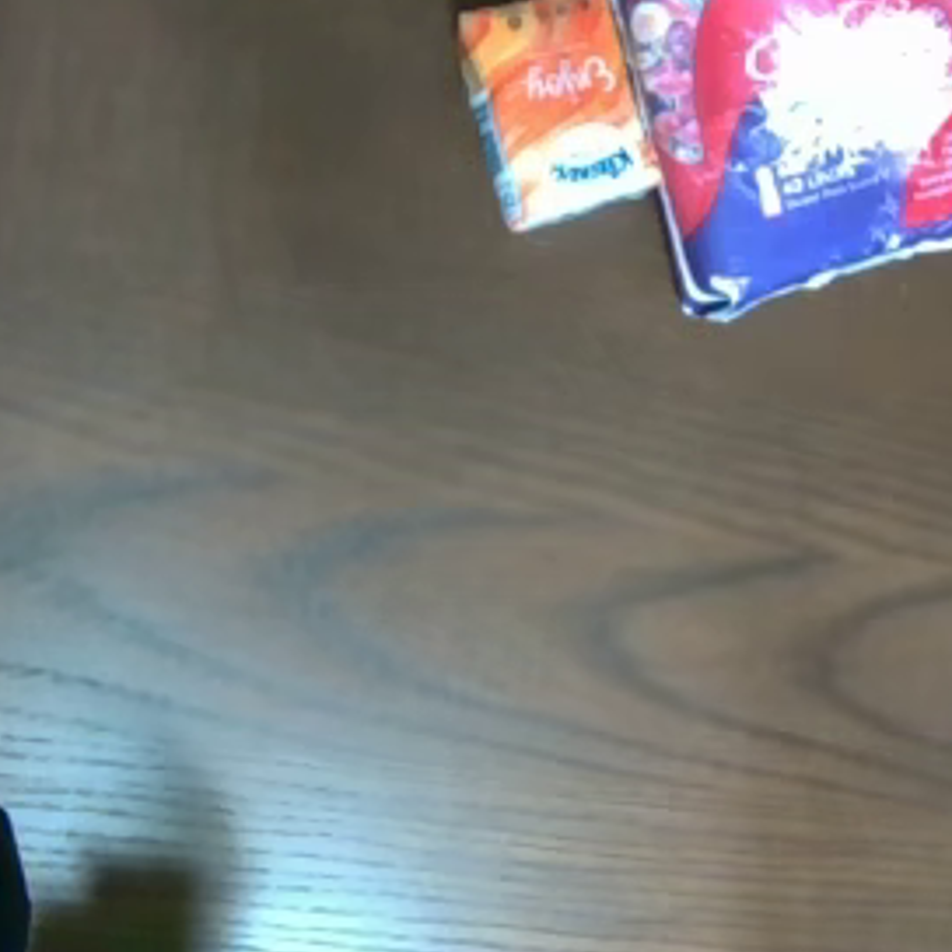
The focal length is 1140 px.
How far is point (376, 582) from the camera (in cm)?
40.7
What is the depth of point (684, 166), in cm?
38.4
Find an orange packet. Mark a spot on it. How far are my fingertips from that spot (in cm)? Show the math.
Where the fingertips would meet: pixel (554, 870), depth ≈ 9.5 cm
Orange packet: pixel (544, 50), depth ≈ 38.5 cm
Forward = object depth − fingertip depth = 38.5 − 9.5 = 29.0 cm
Right of the fingertips ≈ -0.6 cm
Down from the fingertips ≈ -17.5 cm
Straight-line distance = √(forward² + right² + down²) = √(29.0² + (-0.6)² + (-17.5)²) = 33.9 cm
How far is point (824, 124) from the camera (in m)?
0.384
